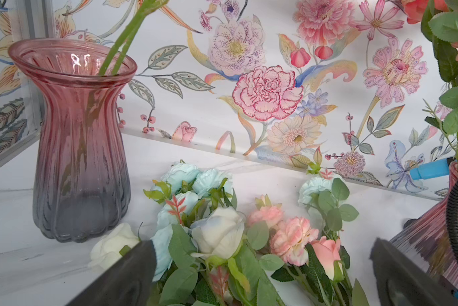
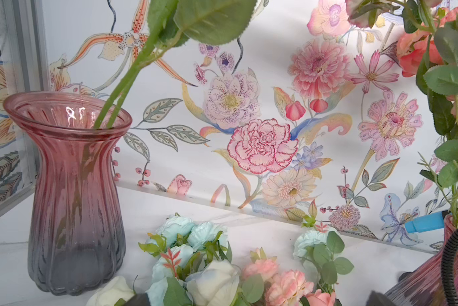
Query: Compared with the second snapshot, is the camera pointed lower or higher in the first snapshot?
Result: lower
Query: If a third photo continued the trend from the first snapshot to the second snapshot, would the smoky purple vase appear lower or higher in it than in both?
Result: lower
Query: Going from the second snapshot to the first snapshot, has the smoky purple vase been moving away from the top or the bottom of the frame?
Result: the bottom
